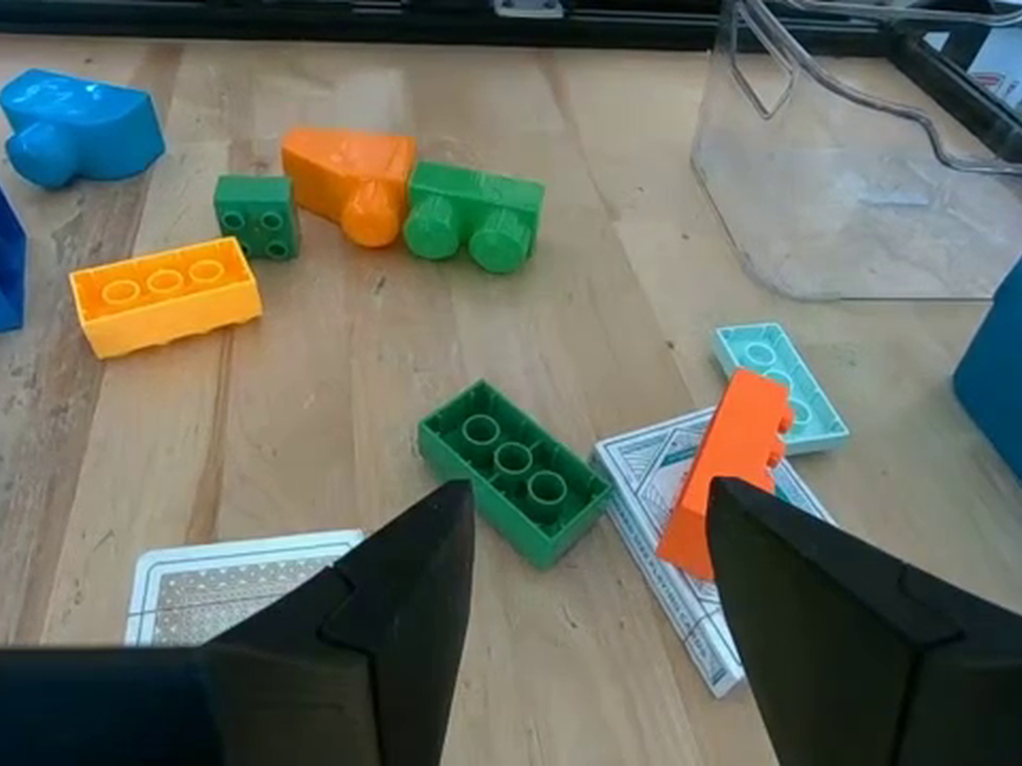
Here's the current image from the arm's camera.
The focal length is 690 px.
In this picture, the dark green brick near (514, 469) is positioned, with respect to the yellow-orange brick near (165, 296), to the right.
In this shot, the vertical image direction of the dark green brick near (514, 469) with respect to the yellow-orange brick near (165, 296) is down.
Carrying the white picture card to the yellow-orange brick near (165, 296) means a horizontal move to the left in the frame.
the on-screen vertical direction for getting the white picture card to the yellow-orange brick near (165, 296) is up
